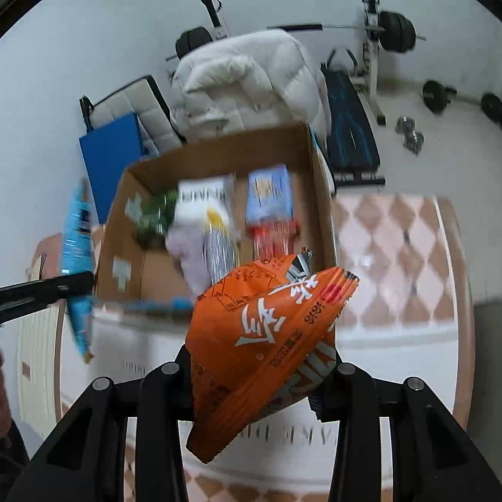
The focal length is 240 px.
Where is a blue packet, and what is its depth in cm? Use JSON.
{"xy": [268, 201], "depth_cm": 33.9}
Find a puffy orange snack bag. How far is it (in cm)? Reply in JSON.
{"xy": [260, 338], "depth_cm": 7.0}
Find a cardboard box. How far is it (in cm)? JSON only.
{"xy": [135, 277], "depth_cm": 37.2}
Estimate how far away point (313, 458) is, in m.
0.239
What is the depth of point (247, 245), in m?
0.353
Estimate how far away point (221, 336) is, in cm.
7.4
